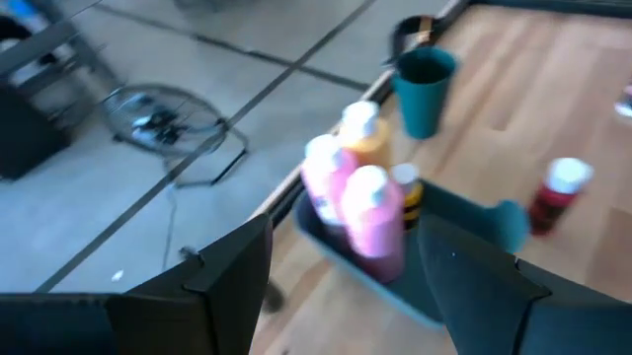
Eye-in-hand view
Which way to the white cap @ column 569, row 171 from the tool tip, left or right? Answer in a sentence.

I'm going with right.

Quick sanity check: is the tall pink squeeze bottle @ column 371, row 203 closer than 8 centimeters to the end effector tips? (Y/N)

N

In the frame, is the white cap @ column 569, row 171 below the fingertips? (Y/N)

N.

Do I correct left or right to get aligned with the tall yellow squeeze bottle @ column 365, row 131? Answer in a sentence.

That's right.

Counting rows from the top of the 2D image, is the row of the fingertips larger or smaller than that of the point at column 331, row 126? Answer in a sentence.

The row number is larger for the fingertips.

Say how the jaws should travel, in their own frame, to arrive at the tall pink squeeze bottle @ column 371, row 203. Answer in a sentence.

Move the gripper 3.1 centimeters to the right, 4.6 centimeters down and 12.9 centimeters forward.

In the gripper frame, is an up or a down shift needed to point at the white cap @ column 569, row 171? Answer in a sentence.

For pointing at the white cap @ column 569, row 171, the required vertical shift in the gripper's frame is down.

